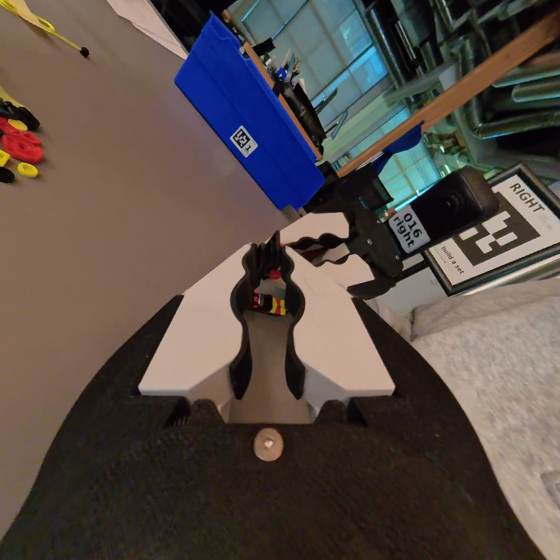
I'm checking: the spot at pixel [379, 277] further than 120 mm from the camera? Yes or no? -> yes
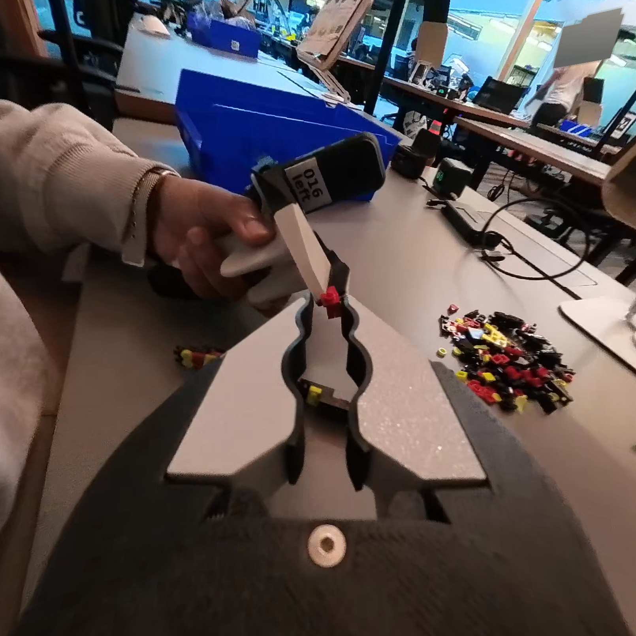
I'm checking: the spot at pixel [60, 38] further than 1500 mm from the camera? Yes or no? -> no
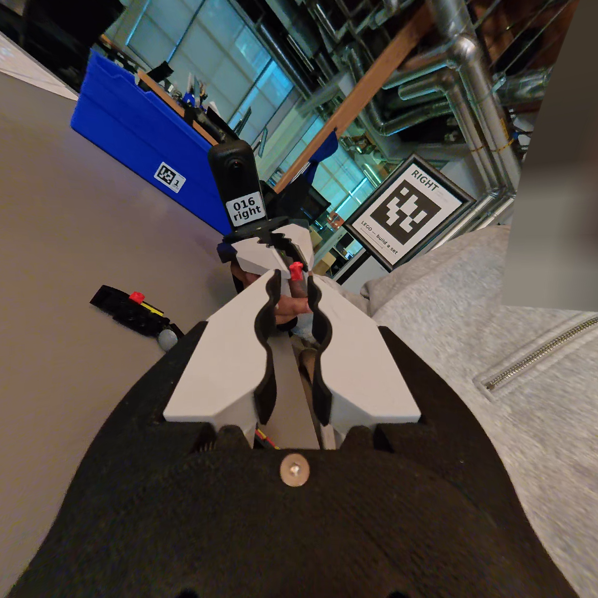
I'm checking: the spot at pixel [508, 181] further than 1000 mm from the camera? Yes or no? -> yes
